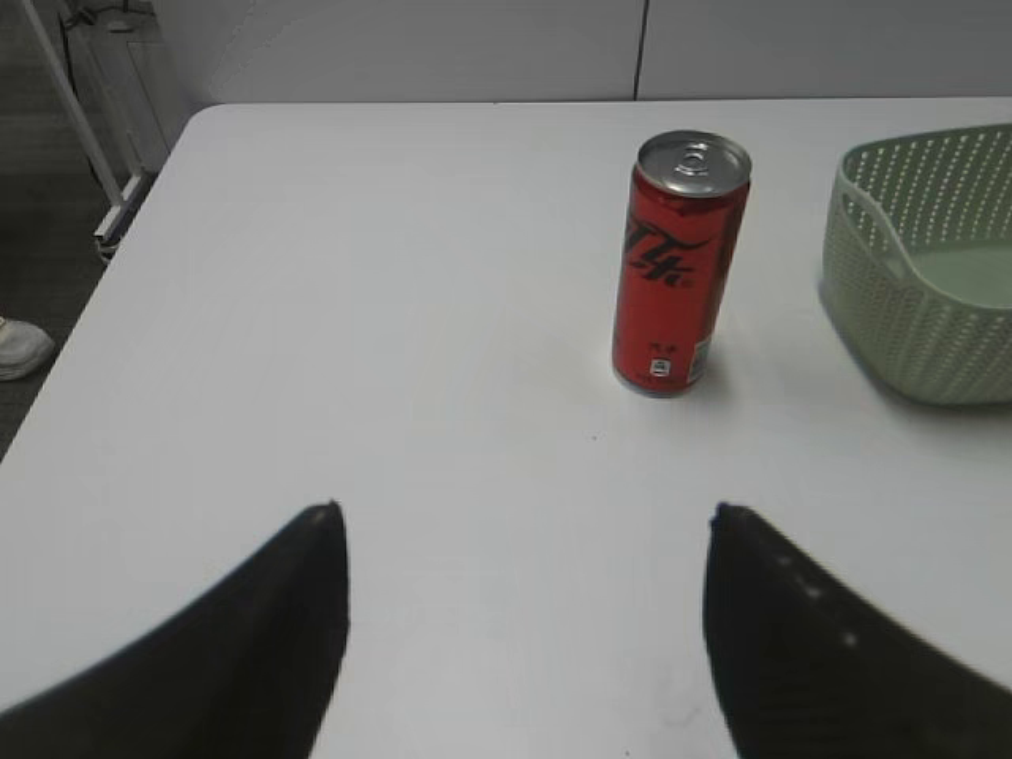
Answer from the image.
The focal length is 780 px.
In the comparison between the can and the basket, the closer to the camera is the can.
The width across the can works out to 0.05 m.
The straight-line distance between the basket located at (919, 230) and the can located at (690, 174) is 0.25 m.
